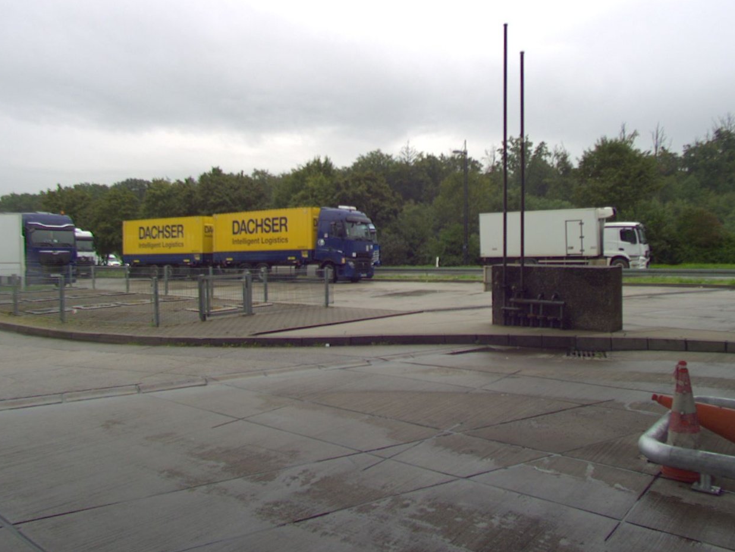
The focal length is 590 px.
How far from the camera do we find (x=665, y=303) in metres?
16.5

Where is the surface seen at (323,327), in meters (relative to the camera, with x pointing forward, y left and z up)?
(10.97, 0.81, -0.91)

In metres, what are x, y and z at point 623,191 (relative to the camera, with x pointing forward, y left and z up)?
(41.45, -18.08, 5.80)

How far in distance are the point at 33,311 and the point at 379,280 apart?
20.4 m

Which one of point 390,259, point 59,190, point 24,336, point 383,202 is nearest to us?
point 24,336

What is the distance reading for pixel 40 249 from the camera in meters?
29.3

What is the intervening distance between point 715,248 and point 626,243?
10.7 m

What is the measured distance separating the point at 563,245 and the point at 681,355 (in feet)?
95.3

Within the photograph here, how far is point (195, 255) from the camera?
36.7 meters

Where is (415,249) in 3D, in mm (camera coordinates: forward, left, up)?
(52879, -4327, 2357)

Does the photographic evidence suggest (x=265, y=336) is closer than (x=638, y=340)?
No

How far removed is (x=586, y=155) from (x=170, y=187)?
4242 cm

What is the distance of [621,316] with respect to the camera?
31.7 ft

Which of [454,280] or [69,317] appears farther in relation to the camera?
[454,280]

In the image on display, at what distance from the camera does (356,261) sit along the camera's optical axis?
30.5 m

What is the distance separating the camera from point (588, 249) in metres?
35.4

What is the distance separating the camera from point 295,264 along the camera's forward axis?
32.3 meters

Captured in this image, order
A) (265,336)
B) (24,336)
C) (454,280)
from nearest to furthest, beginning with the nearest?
1. (265,336)
2. (24,336)
3. (454,280)

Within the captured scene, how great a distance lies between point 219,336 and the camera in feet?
33.3

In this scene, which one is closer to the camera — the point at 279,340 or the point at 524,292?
the point at 279,340

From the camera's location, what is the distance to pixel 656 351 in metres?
8.61

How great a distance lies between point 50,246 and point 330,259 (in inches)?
549

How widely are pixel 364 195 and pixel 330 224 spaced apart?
21.7m
